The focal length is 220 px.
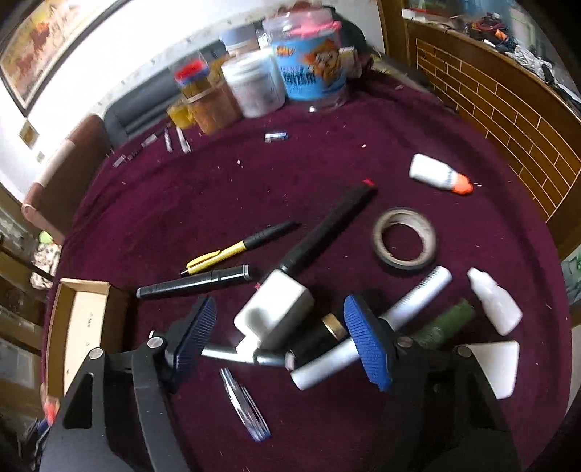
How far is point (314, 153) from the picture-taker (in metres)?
0.254

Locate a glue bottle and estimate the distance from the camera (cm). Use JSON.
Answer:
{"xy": [435, 174], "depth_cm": 17.1}

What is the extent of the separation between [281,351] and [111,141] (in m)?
1.729

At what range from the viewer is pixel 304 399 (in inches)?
5.21

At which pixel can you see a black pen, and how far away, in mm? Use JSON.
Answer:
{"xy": [196, 282], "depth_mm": 196}

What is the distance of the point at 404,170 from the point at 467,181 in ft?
0.238

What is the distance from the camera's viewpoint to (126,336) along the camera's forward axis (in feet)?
0.655

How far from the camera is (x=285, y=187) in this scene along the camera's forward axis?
9.45 inches

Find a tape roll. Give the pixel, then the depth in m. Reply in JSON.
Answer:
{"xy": [405, 238], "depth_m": 0.172}

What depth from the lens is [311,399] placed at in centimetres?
13.1

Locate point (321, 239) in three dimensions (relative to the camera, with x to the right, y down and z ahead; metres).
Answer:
(0.036, 0.001, 0.186)

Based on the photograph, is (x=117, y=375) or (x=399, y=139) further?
(x=399, y=139)

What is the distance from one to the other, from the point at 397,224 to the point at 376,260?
0.042 m

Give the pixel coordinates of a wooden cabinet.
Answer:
[508,109]

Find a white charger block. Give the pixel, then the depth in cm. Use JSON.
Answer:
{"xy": [273, 308], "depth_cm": 13.3}

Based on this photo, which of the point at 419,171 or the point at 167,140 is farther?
the point at 167,140

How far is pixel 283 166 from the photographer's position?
258mm

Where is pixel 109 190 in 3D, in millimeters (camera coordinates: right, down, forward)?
(-396, -112, 403)

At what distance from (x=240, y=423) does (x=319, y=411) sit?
0.211ft

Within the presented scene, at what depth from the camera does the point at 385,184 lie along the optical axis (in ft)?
0.672

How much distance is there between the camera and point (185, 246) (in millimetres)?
239

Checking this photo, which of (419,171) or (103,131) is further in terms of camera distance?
(103,131)

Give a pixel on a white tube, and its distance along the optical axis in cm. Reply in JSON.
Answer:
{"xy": [407, 309], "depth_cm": 13.6}
